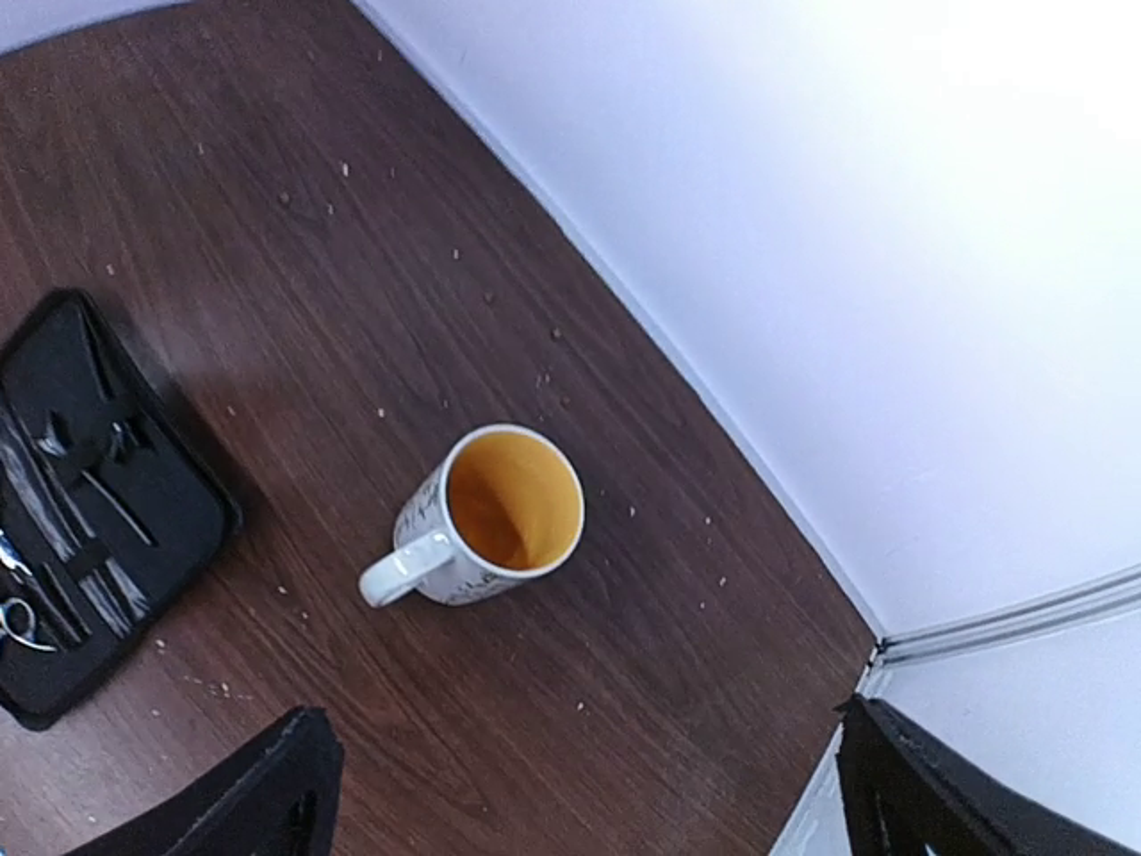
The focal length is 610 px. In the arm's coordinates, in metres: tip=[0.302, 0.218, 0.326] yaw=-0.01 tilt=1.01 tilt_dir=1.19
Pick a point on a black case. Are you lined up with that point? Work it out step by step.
Black case: at (65, 366)
Spot straight below the gripper: (340, 719)
Gap right in the image ≈ -0.230 m
Gap up in the image ≈ 0.183 m
Image right, in the arm's axes = (cos(yaw), sin(yaw)) = (cos(-0.01), sin(-0.01)) = (1.000, -0.010)
Image up, in the arm's axes = (-sin(yaw), cos(yaw)) = (0.010, 1.000)
Move = gap right × image right + gap up × image up = -0.230 × (1.000, -0.010) + 0.183 × (0.010, 1.000) = (-0.228, 0.185) m
Goal = tip + move = (0.302, 0.218) + (-0.228, 0.185) = (0.074, 0.403) m
Distance to move = √((-0.228)² + 0.185²) = 0.294 m
Lined up (within 0.02 m)? 0.294 ≥ 0.02, so no
